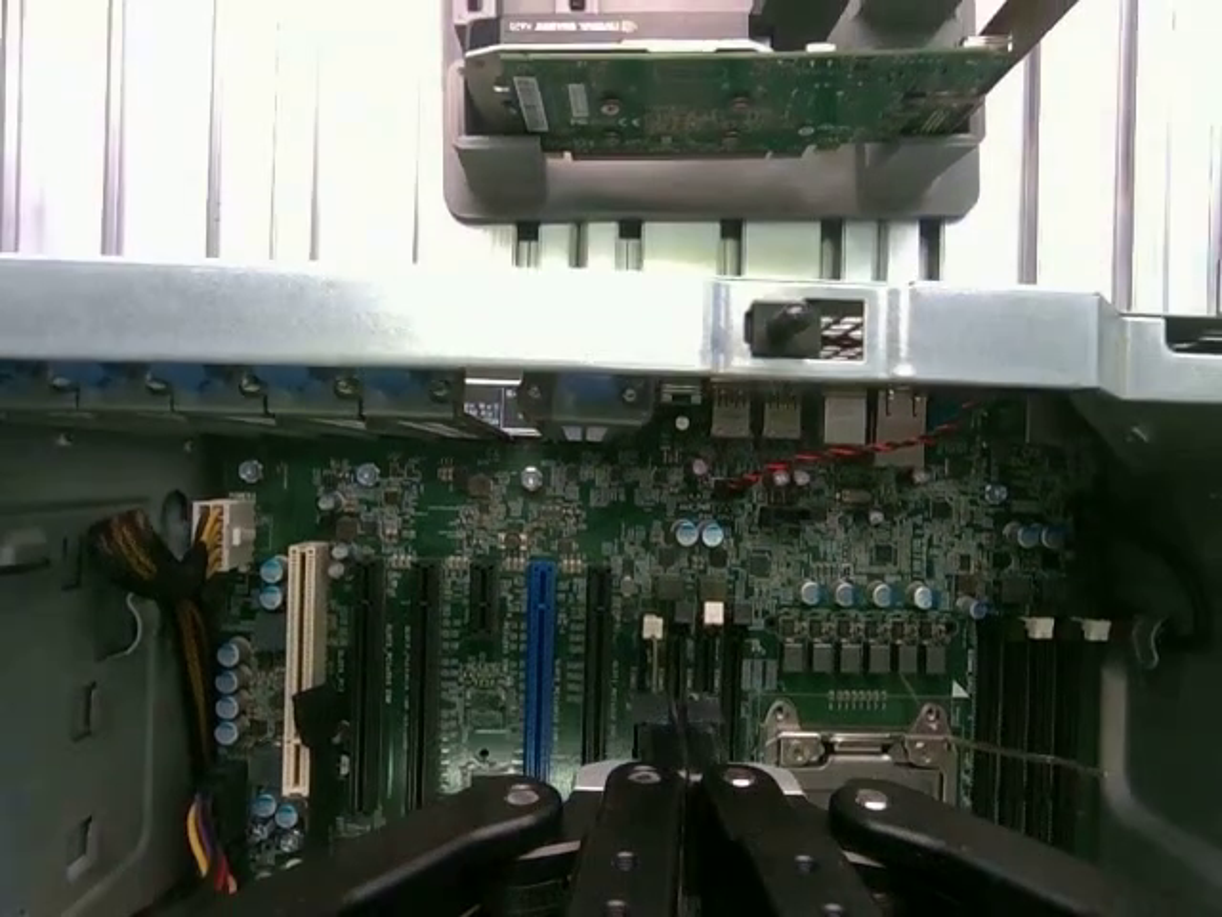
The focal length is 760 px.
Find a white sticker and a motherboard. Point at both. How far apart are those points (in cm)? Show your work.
White sticker: at (524, 85), depth ≈ 22.5 cm
Motherboard: at (493, 600), depth ≈ 26.2 cm
Offset across the image ≈ 16.2 cm
Depth offset = 26.2 - 22.5 = 3.7 cm
Distance = √(offset across the image² + depth offset²) = √(16.2² + 3.7²) = 16.6 cm
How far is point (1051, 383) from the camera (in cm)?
12.4
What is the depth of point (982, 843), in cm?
8.6
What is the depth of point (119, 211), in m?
0.282
